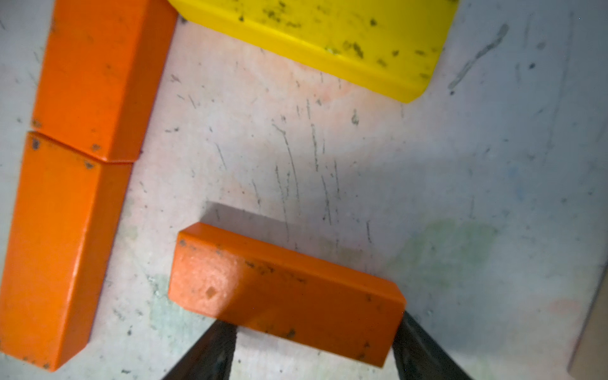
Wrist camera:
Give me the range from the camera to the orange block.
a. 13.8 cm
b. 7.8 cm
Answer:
b
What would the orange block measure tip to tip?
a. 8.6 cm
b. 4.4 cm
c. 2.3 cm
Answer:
a
